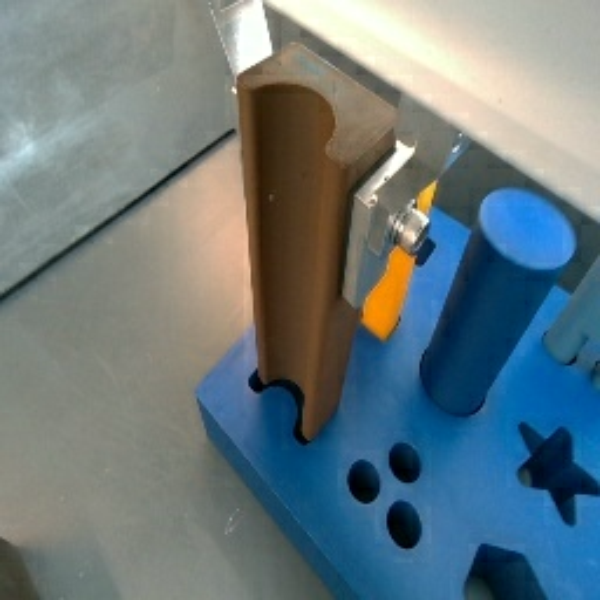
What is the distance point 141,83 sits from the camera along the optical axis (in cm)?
40.7

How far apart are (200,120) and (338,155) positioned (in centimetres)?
38.5

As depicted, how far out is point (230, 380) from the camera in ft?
0.779

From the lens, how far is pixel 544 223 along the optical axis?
16.4 centimetres

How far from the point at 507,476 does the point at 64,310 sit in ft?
1.175

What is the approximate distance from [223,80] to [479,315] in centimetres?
39.8

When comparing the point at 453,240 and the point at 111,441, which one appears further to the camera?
the point at 453,240

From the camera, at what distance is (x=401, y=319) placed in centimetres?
26.3

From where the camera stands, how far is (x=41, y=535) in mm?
239

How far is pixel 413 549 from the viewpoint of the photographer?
0.190m

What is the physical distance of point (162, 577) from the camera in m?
0.227

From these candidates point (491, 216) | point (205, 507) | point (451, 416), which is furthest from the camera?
point (205, 507)

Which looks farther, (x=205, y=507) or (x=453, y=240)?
(x=453, y=240)

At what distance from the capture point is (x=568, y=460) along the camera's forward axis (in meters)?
0.217

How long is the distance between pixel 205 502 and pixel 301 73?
0.708ft

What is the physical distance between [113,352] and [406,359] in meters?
0.236

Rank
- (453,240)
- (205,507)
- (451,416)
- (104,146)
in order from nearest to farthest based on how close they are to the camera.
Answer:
1. (451,416)
2. (205,507)
3. (453,240)
4. (104,146)

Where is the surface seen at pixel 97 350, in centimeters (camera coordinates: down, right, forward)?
(3.2, -16.6, 30.8)

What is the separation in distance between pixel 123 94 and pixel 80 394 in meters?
0.250

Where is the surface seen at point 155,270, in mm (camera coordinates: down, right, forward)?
(-21, -132, 352)

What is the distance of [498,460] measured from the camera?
0.213 meters

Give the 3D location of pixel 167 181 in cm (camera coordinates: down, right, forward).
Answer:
(-10.2, -14.4, 41.8)
